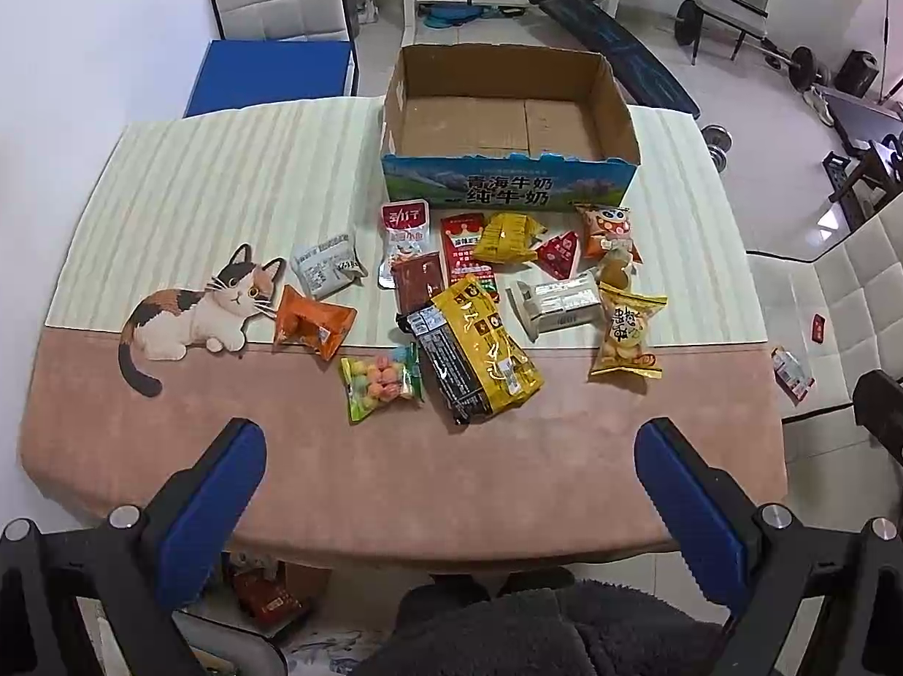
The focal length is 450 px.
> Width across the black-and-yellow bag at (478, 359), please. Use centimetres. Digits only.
9.6
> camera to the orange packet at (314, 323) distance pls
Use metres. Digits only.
0.521
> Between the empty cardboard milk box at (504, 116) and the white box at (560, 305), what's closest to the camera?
white box
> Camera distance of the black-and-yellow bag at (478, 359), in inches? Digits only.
19.7
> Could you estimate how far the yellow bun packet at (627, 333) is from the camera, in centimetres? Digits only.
50.0
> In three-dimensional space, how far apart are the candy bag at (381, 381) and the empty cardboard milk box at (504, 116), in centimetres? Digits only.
46.5
